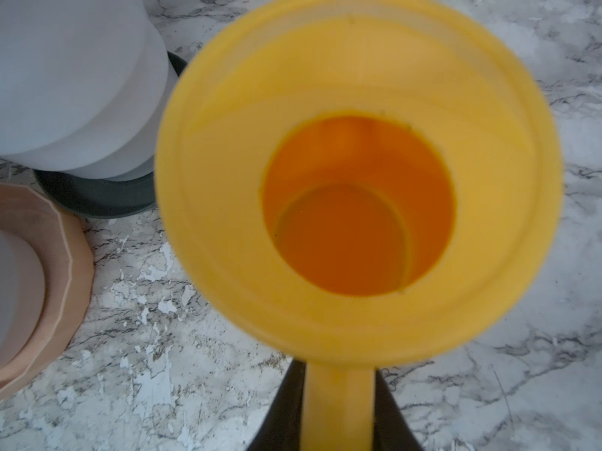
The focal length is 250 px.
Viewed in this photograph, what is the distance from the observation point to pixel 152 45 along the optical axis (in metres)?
0.147

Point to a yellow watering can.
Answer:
[357,176]

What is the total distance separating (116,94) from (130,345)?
0.142 metres

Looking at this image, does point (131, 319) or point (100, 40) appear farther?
point (131, 319)

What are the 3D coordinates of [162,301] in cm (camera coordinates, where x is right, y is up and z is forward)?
(-9.2, -4.8, 18.2)

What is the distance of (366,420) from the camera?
6.2 centimetres

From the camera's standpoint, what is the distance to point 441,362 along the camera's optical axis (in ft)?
0.494

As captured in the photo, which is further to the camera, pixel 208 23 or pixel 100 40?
pixel 208 23

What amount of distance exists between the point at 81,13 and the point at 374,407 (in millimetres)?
166

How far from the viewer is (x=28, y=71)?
104 millimetres

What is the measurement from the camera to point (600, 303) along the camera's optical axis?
145mm

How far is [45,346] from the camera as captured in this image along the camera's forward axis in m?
0.164

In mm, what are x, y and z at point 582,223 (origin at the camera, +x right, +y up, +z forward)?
(196, 1, 157)

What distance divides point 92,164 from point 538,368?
29.0 centimetres

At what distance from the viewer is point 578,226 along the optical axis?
0.156 metres

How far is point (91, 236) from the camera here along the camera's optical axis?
19.9 cm

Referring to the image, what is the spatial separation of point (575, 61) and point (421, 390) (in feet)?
0.874
